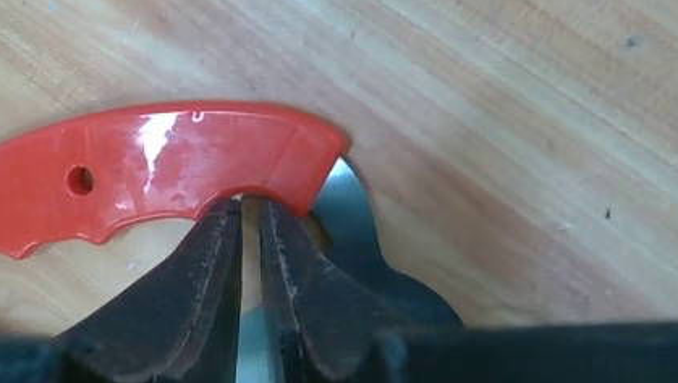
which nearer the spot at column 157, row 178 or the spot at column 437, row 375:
the spot at column 437, row 375
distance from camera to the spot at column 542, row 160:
14.1 cm
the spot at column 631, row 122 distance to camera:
13.7 cm
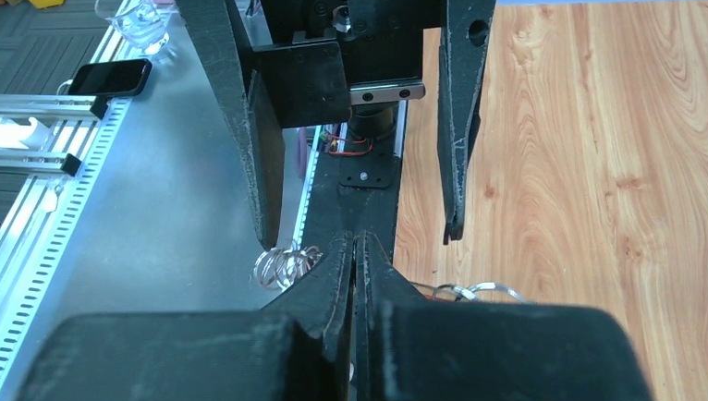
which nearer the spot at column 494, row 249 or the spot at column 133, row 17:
the spot at column 494, row 249
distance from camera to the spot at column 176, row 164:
60.1 cm
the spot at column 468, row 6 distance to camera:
14.3 cm
